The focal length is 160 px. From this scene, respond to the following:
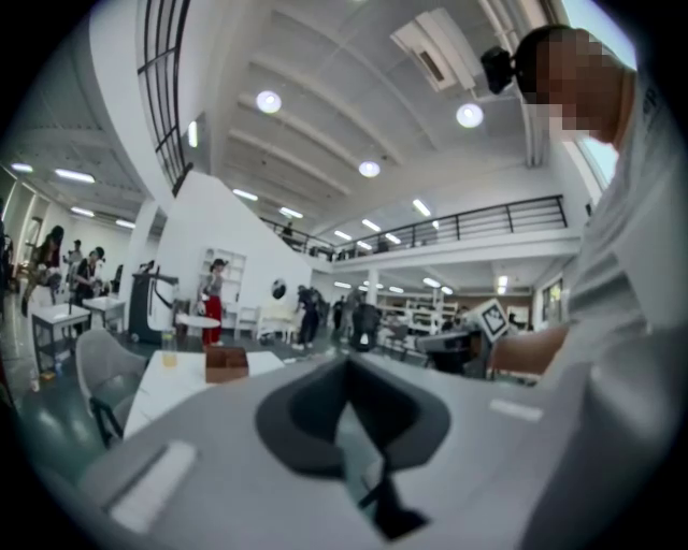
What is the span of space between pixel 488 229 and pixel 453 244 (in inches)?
38.75

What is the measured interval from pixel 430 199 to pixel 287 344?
23.265 ft

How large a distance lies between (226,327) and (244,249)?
1920 mm

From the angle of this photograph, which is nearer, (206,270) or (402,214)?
(206,270)

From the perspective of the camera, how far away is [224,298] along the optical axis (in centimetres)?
317.4

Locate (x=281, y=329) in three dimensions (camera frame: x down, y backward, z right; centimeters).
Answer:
(136.8, -390.4, -164.1)

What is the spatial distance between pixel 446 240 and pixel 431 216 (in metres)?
3.649

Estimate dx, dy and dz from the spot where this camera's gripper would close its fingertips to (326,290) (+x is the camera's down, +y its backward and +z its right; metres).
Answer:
(0.624, -7.493, -0.886)

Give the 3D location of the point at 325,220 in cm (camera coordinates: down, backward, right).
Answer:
(-305.8, -855.0, -107.2)

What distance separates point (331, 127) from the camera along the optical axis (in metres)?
4.157

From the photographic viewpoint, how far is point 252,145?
14.644 feet

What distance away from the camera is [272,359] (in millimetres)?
895

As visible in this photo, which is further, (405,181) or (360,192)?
(360,192)

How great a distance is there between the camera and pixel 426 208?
630.3 cm

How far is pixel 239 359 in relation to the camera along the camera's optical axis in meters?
0.652

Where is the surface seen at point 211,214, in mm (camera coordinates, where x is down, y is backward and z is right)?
(-1451, -2999, -3108)

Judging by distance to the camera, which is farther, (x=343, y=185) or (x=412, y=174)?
(x=343, y=185)

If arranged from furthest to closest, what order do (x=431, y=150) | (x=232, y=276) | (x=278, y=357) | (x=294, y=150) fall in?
(x=294, y=150)
(x=431, y=150)
(x=232, y=276)
(x=278, y=357)

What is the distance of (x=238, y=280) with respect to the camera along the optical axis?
11.021 feet

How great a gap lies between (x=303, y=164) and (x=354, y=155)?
2.030 meters

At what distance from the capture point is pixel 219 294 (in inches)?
94.82

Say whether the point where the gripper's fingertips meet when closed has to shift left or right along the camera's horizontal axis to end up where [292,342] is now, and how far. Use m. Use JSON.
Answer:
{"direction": "left", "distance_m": 1.237}

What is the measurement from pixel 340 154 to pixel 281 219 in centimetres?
527.9

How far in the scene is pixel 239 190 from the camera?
6.531 metres

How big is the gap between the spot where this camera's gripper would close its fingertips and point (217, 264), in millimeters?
3010

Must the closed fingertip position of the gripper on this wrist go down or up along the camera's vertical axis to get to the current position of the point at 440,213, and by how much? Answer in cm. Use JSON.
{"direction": "up", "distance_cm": 188.4}

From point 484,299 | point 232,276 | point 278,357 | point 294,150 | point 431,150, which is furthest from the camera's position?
point 484,299
